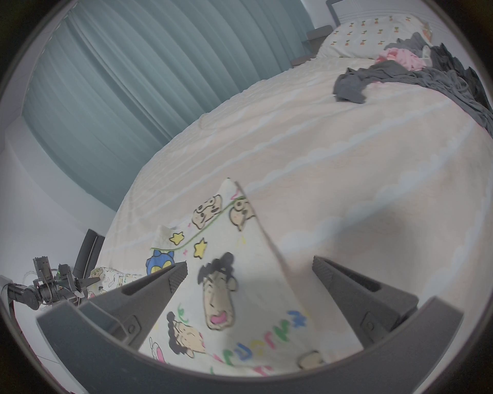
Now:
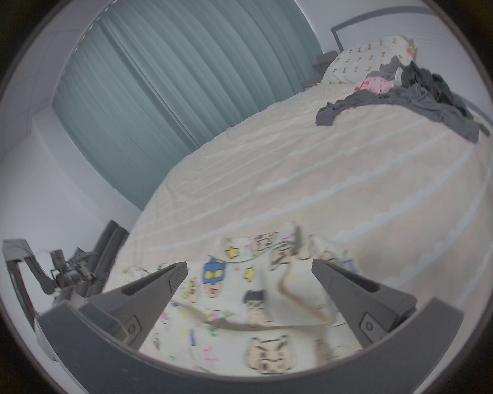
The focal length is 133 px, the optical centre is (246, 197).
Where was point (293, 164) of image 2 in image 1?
[318, 184]
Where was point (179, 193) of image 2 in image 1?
[136, 211]
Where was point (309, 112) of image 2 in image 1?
[314, 84]
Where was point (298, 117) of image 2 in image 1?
[299, 90]
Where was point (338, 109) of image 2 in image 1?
[364, 81]
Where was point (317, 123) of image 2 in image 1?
[338, 97]
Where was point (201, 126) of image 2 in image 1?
[173, 115]
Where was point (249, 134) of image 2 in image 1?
[225, 119]
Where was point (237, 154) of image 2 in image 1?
[205, 151]
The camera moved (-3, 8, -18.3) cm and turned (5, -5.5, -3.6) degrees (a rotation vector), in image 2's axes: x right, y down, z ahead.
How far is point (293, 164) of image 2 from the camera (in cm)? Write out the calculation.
In image 1: (318, 184)
Lens distortion: too large to triangulate
Depth by eye ≈ 29.1 cm
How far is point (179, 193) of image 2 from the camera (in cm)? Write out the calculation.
In image 1: (136, 211)
Lens distortion: too large to triangulate
Depth by eye ≈ 58.9 cm
